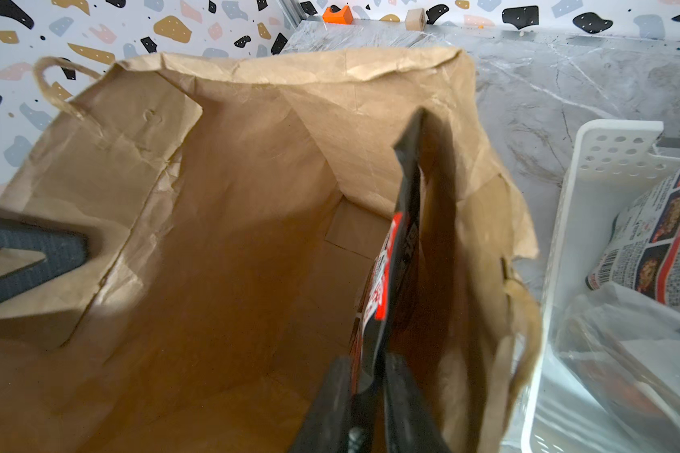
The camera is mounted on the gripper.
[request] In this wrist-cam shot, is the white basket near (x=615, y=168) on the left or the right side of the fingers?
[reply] right
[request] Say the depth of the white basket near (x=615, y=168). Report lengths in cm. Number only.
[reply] 29.7
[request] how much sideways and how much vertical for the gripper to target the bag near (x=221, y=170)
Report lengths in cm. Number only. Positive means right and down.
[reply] [-10.8, -2.6]
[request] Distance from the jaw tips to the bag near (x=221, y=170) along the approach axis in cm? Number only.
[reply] 12.6
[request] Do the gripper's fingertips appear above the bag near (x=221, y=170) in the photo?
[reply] no
